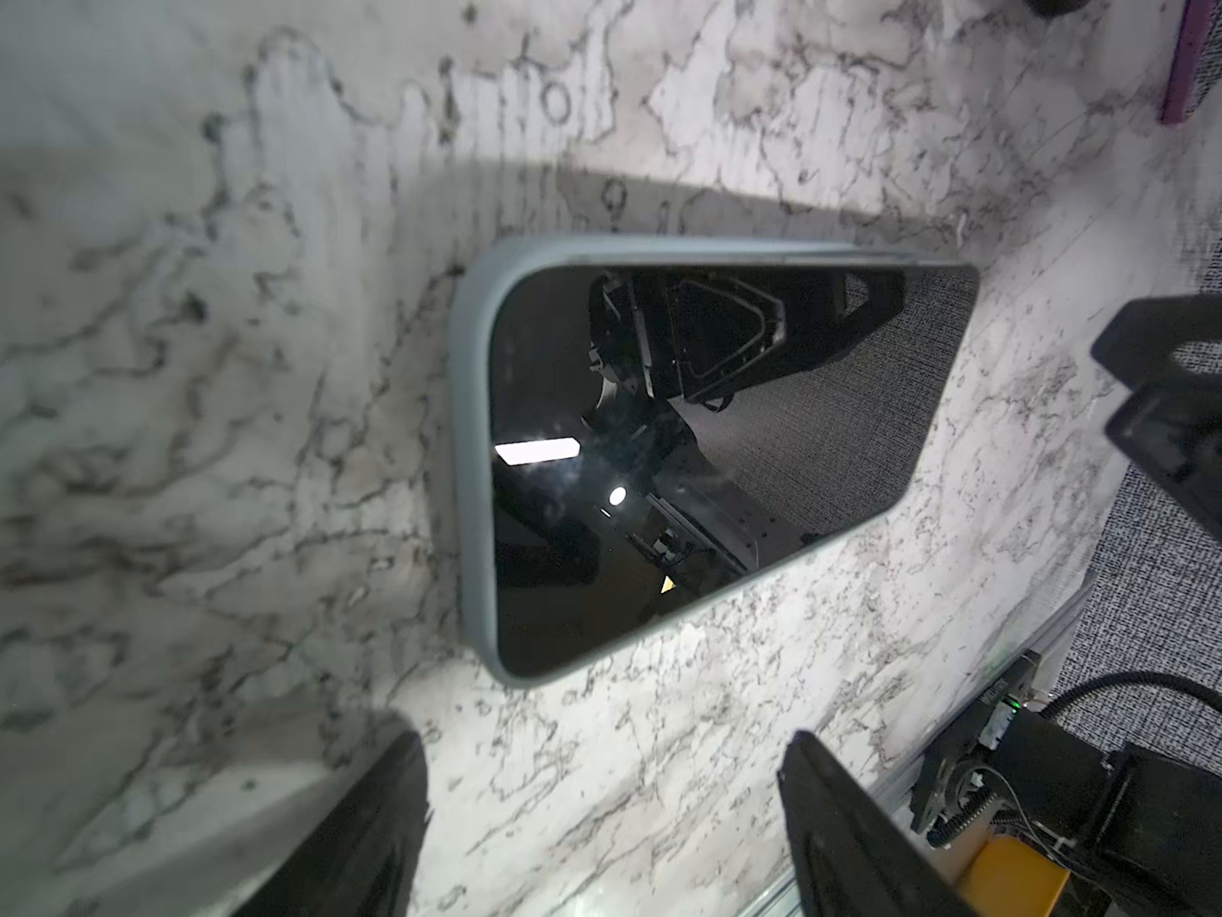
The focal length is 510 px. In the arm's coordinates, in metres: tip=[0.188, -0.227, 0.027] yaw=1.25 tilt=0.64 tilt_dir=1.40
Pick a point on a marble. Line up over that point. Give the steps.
Marble: at (176, 208)
Spot straight below the gripper: (534, 689)
Error right in the image ≈ -0.041 m
Error up in the image ≈ 0.085 m
Image right, in the arm's axes = (cos(yaw), sin(yaw)) = (cos(1.25), sin(1.25)) = (0.315, 0.949)
Image up, in the arm's axes = (-sin(yaw), cos(yaw)) = (-0.949, 0.315)
Move = error right × image right + error up × image up = -0.041 × (0.315, 0.949) + 0.085 × (-0.949, 0.315) = (-0.094, -0.012) m
Goal = tip + move = (0.188, -0.227) + (-0.094, -0.012) = (0.094, -0.239) m
Length of the move = √((-0.094)² + (-0.012)²) = 0.095 m
Lined up already (within 0.02 m)? 0.095 ≥ 0.02, so no
